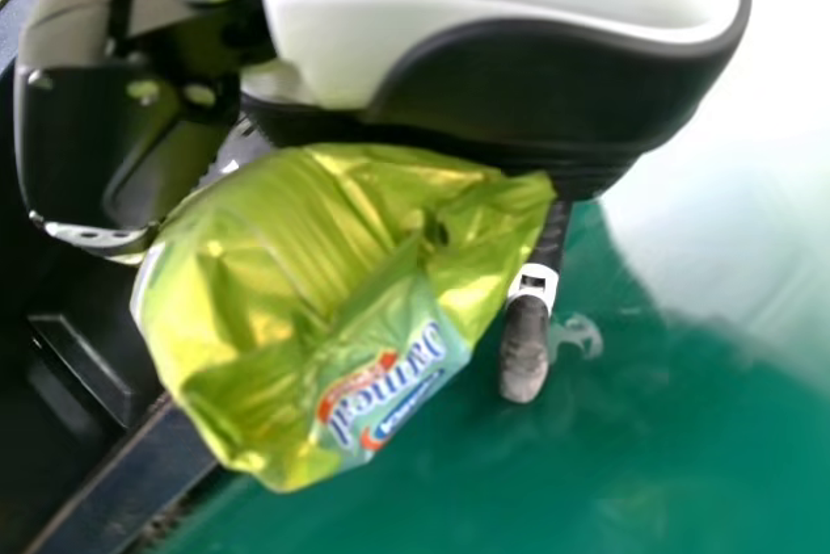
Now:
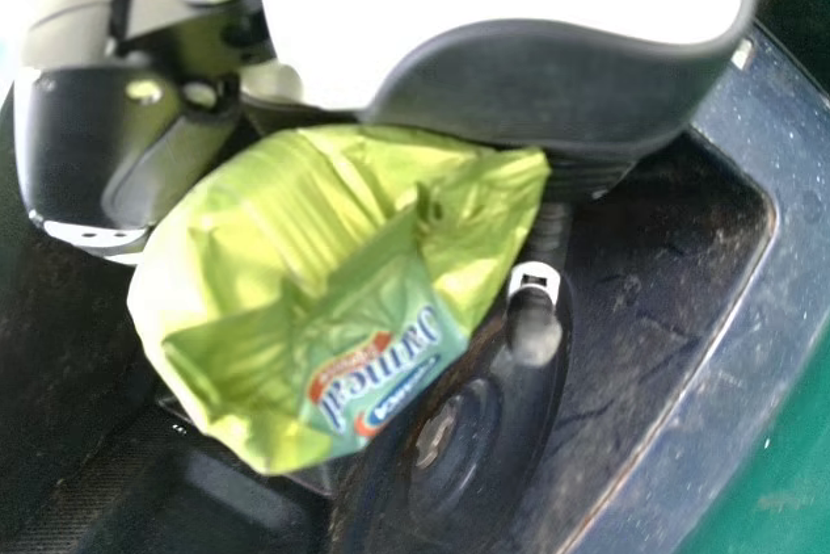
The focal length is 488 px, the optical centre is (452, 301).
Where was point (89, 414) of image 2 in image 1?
out of view
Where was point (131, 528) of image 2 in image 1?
out of view
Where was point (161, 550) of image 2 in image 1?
out of view
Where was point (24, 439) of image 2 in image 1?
out of view
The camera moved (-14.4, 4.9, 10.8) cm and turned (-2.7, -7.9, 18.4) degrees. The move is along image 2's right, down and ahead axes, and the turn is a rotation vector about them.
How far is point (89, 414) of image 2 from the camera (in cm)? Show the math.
Match in image 1: out of view, so can't triangulate
Depth ≈ 26.3 cm
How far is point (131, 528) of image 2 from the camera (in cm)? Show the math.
Match in image 1: out of view, so can't triangulate
Depth ≈ 25.5 cm
